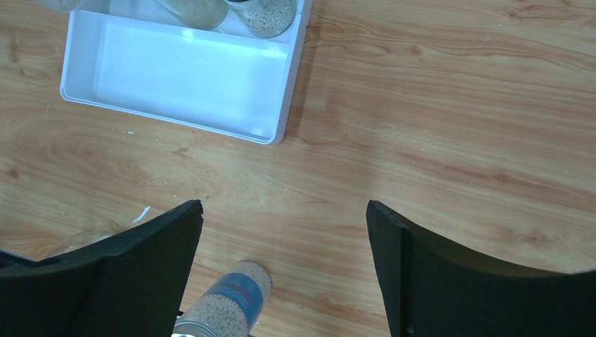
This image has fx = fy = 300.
Would the gripper have to move left or right to meet the blue-labelled bottle at (228, 298)? Tell me briefly.
I'm going with left.
